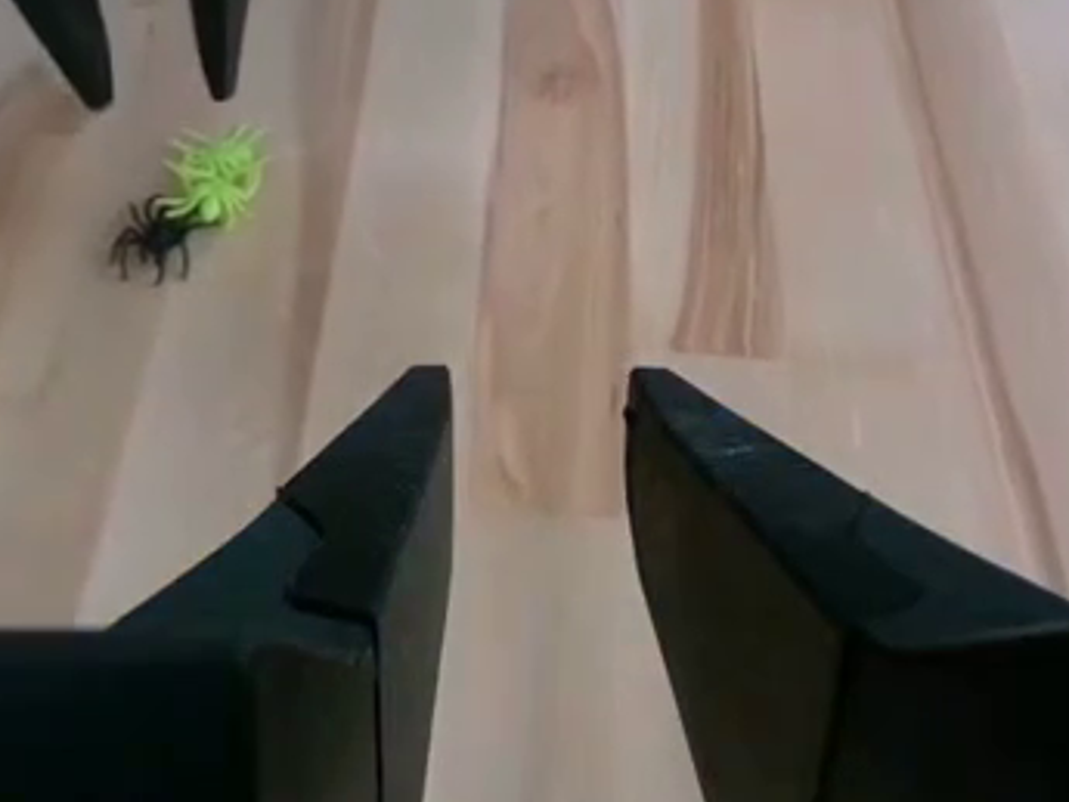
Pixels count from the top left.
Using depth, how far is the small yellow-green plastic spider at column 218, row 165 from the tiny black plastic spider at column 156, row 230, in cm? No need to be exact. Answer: 3 cm
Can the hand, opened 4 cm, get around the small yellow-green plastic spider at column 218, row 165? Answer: yes
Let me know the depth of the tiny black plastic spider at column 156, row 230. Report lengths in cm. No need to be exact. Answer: 30 cm
